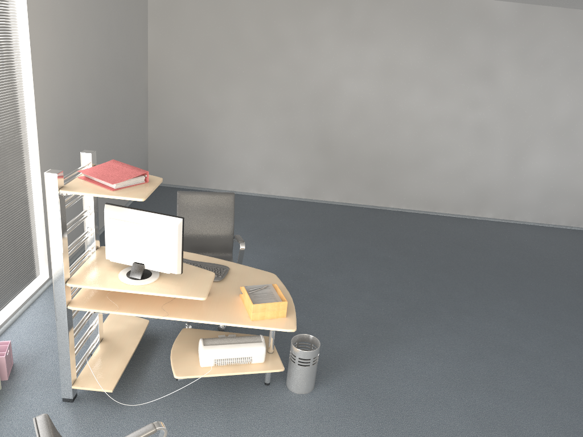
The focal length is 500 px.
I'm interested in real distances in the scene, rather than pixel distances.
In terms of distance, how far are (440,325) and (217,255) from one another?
7.04ft

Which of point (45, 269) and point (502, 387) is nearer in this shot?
point (502, 387)

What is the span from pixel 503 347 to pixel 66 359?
351cm

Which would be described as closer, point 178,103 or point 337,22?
point 337,22

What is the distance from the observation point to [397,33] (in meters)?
6.71

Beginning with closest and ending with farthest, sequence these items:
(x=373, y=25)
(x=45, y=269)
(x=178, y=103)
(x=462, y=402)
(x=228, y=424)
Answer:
(x=228, y=424) → (x=462, y=402) → (x=45, y=269) → (x=373, y=25) → (x=178, y=103)

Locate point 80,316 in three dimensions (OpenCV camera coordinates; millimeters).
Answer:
(-1767, 818, 4229)

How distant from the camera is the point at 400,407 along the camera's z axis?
3584 millimetres

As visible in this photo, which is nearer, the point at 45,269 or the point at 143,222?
the point at 143,222

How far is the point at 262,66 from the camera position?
272 inches

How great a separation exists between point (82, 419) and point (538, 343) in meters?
3.79

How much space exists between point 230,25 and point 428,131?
10.2 feet

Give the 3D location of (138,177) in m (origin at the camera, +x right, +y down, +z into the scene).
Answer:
(-0.91, -0.24, 2.99)

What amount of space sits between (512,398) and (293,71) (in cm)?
488

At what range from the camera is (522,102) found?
22.9 feet

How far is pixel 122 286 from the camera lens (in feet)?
9.91

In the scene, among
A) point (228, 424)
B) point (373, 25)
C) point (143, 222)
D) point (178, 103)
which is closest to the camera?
point (143, 222)

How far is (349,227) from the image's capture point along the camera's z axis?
22.1ft

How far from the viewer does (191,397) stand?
11.4ft

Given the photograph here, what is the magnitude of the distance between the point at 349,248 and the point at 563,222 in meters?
3.72

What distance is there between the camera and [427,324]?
4.66m

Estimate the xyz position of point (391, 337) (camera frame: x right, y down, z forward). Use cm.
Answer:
(88, 103, 440)

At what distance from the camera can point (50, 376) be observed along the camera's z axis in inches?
138
